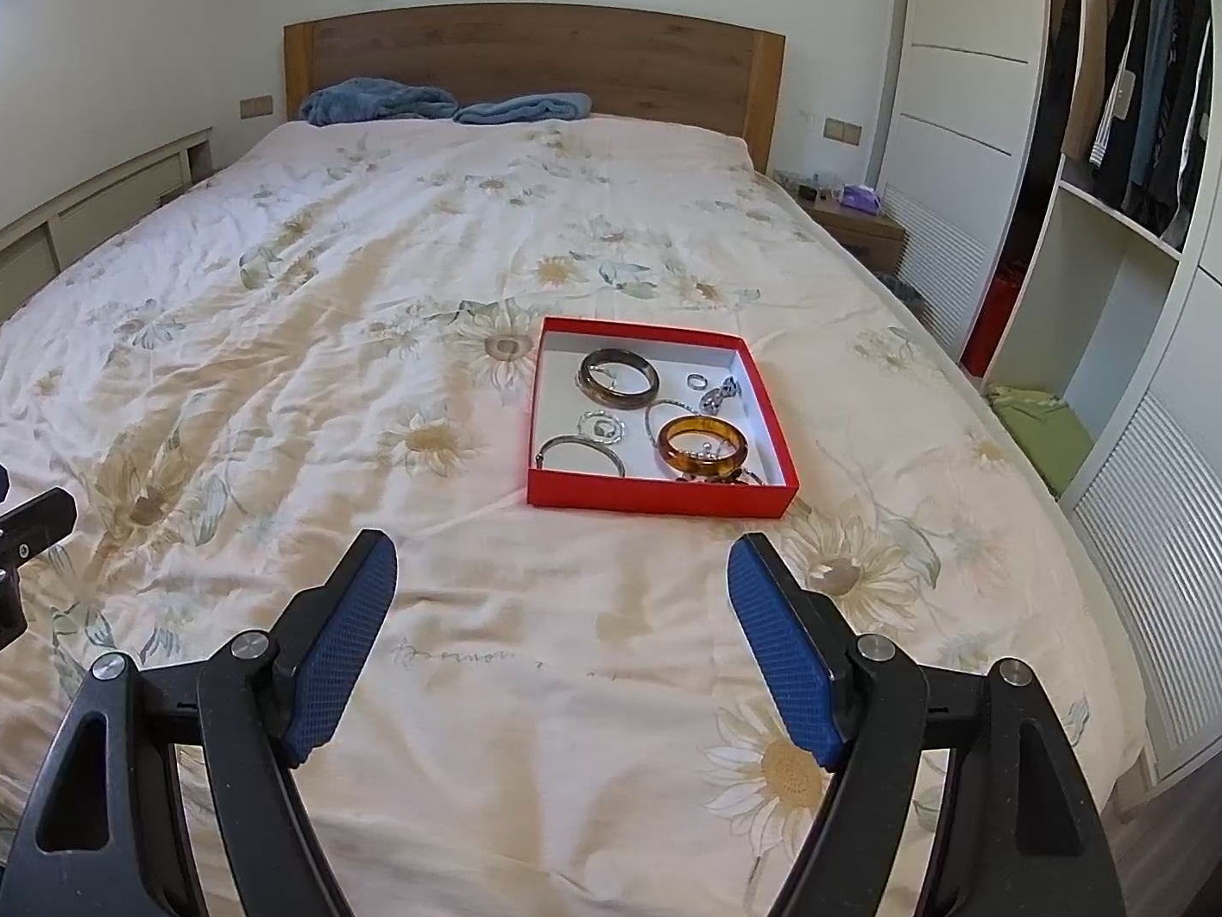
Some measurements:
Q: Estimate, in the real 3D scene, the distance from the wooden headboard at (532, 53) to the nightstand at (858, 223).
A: about 50.4 inches
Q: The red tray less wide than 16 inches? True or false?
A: true
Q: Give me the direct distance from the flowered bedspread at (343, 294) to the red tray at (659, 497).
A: about 18.1 inches
